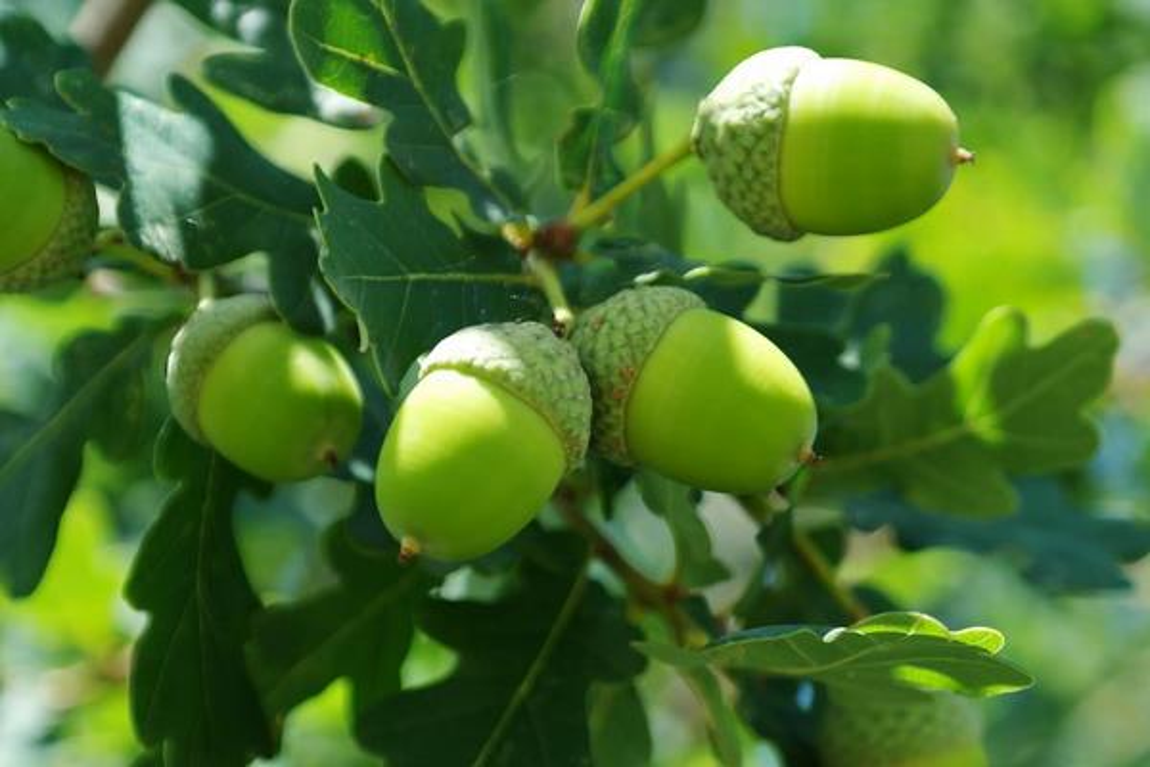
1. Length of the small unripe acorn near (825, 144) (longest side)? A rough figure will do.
3 cm
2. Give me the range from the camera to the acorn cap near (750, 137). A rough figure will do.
25 cm
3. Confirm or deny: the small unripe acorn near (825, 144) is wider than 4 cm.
No
